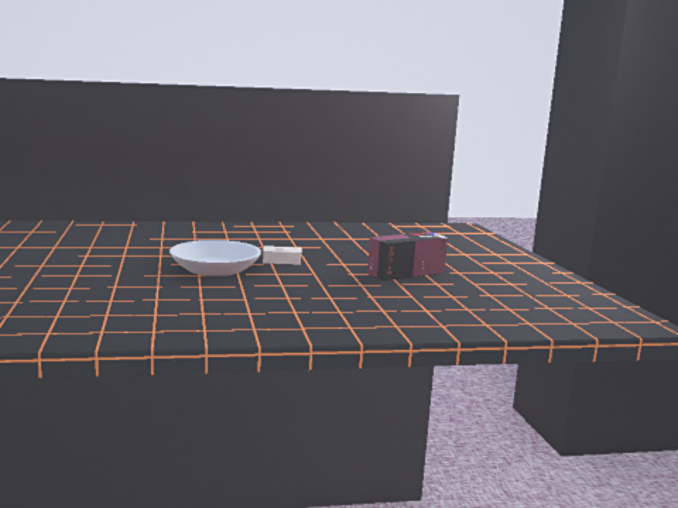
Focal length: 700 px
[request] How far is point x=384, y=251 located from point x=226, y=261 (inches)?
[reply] Approximately 9 inches
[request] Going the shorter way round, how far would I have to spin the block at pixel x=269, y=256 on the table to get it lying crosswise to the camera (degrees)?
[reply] Approximately 3°
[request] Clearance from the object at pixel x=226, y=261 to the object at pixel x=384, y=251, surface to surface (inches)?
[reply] Approximately 7 inches
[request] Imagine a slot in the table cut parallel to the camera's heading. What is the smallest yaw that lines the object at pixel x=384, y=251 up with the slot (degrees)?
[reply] Approximately 57°
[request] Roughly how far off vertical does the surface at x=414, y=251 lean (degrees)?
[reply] Approximately 0°
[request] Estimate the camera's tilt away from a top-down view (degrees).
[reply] Approximately 76°
